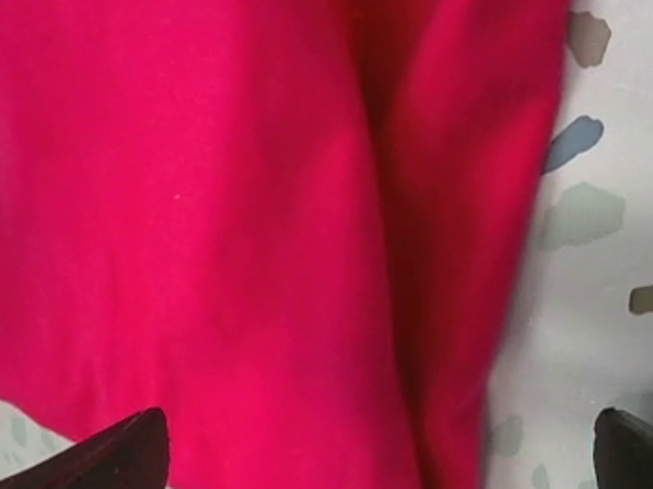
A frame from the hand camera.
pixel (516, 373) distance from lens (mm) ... 166
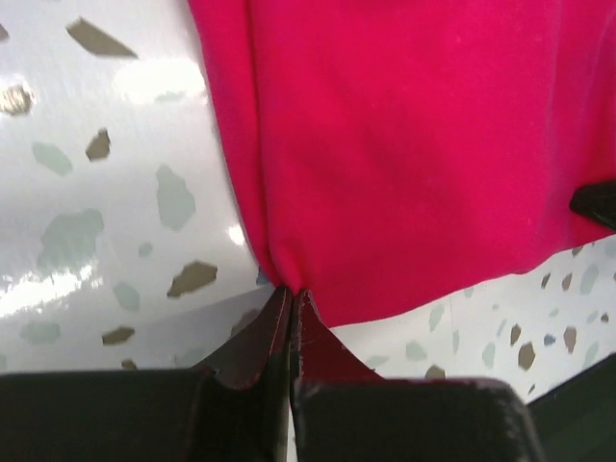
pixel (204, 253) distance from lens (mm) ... 137
